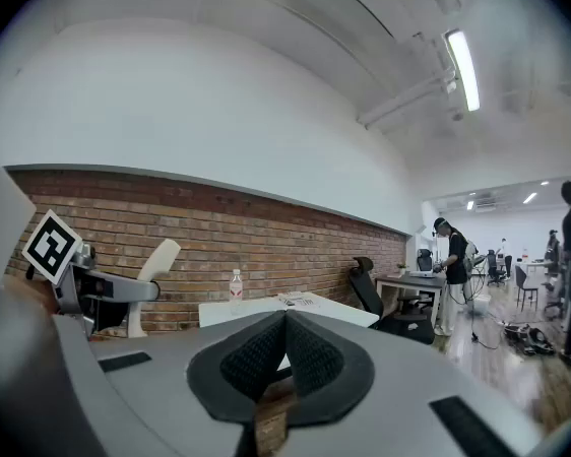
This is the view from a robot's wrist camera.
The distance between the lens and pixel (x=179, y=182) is 78 cm.
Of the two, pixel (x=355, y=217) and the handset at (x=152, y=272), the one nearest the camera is the handset at (x=152, y=272).
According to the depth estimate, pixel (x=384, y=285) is 195 cm from the camera.
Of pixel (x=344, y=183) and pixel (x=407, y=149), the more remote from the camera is pixel (x=407, y=149).
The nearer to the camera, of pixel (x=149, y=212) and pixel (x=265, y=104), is pixel (x=149, y=212).
